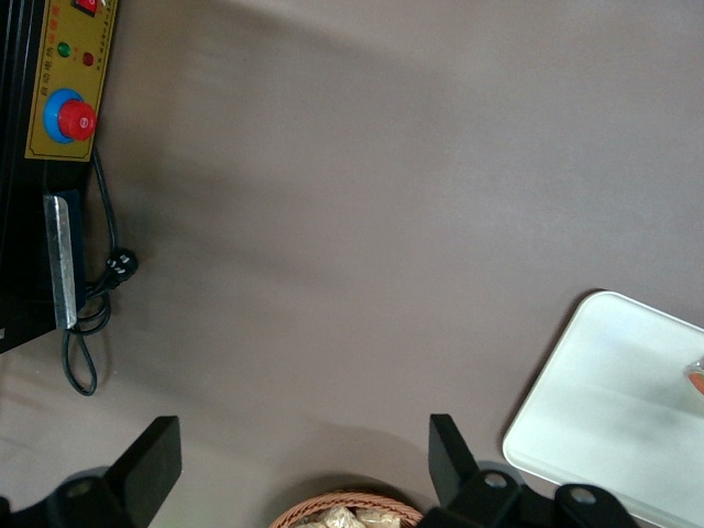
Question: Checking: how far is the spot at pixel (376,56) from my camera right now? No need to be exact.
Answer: Looks like 473 millimeters.

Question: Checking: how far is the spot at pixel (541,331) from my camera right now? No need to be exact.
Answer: Looks like 522 millimeters.

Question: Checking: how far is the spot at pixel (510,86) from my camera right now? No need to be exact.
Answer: Looks like 470 millimeters.

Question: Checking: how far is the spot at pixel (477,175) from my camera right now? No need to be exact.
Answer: Looks like 491 millimeters.

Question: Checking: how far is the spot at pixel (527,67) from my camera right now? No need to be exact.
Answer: Looks like 465 millimeters.

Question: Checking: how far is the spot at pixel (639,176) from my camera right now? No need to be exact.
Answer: Looks like 483 millimeters.

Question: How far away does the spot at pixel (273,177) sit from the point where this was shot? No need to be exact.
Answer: Its depth is about 503 millimeters.

